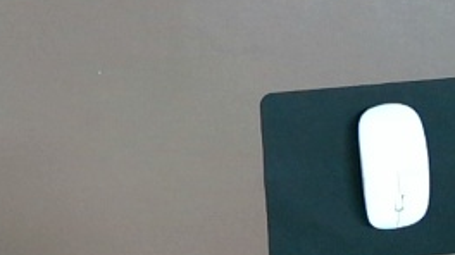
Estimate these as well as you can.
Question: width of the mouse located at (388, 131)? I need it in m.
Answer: around 0.061 m

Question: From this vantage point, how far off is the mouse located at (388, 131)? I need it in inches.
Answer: around 23.0 in

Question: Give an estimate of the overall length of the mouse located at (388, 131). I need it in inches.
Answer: around 4.5 in

